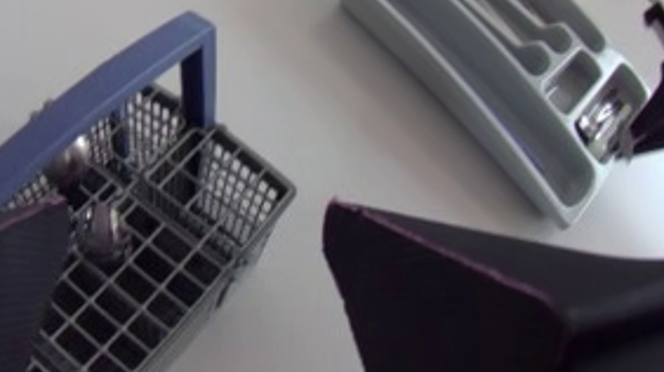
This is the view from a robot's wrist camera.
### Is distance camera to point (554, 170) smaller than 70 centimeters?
Yes.

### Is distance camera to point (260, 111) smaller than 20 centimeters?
No.

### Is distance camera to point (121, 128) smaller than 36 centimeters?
Yes.

